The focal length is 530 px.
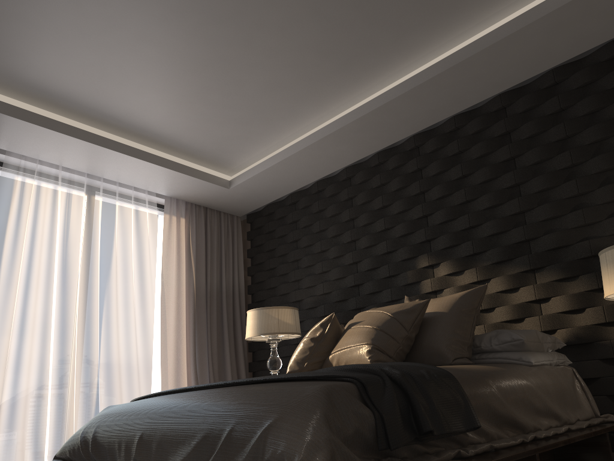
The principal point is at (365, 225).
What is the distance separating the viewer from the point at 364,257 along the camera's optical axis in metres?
4.52

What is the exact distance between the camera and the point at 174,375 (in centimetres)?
479

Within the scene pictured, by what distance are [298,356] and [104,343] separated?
7.12 ft

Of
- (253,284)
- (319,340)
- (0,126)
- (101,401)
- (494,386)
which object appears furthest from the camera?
(253,284)

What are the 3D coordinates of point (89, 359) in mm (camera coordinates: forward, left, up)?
(4219, 2204, -1071)

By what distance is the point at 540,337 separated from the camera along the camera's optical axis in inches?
123

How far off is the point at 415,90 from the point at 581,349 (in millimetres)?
1999

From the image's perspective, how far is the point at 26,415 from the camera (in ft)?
12.4

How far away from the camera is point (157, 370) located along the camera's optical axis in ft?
15.4

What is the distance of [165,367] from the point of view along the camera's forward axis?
476 centimetres

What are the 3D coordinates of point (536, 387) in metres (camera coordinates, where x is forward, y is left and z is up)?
(2.59, -0.84, -0.80)

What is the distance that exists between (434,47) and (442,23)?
0.80 feet

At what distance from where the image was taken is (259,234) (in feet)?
18.7

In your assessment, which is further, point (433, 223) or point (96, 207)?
point (96, 207)

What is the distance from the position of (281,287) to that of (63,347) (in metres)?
1.91

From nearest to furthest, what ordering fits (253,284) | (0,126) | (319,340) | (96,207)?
(319,340) → (0,126) → (96,207) → (253,284)

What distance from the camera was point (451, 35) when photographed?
3.43 meters

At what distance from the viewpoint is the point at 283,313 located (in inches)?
169

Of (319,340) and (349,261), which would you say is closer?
(319,340)

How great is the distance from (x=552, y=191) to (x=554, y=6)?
3.68 feet

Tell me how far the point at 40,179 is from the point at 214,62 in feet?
6.26

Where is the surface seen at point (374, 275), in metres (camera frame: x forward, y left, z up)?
(4.42, -0.08, -0.42)

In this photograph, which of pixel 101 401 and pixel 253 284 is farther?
pixel 253 284
